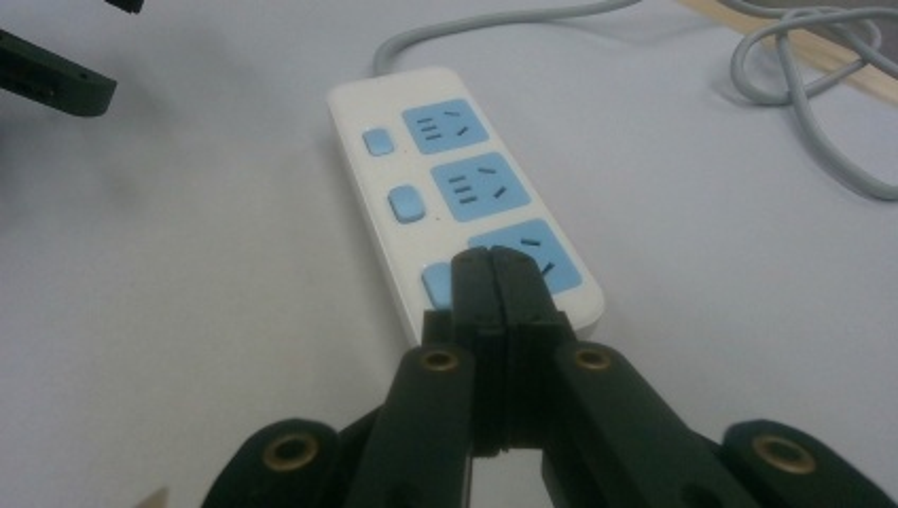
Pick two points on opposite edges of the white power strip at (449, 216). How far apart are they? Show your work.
Physical size ≈ 7.3 cm
Endpoints: (376, 243), (533, 186)
Size in pixels = √((533 - 376)² + (243 - 186)²) = 167 px
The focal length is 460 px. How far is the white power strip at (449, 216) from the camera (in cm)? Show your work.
Depth = focal length × physical size / size in pixels = 460 × 7.3 / 167 = 20.1 cm
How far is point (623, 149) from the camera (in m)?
0.261
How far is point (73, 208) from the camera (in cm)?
22.3
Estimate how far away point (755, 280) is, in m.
0.211
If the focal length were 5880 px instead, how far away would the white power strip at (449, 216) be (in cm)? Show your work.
Depth = focal length × physical size / size in pixels = 5880 × 7.3 / 167 = 257.0 cm
